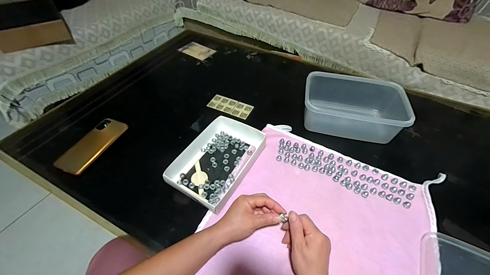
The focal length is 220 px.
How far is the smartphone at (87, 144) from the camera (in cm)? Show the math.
Edge pixels: (64, 171), (117, 121)
Physical span across the line of sight ~ 17.6 cm
Apparent span = sqrt((117 - 64)**2 + (171 - 121)**2) = 73 px
Depth = focal length * physical span / apparent span = 220 * 17.6 / 73 = 53.0 cm
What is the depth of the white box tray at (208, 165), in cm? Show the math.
Edge pixels: (240, 122), (188, 197)
Physical span across the line of sight ~ 20.8 cm
Apparent span = sqrt((240 - 188)**2 + (197 - 122)**2) = 91 px
Depth = focal length * physical span / apparent span = 220 * 20.8 / 91 = 50.3 cm
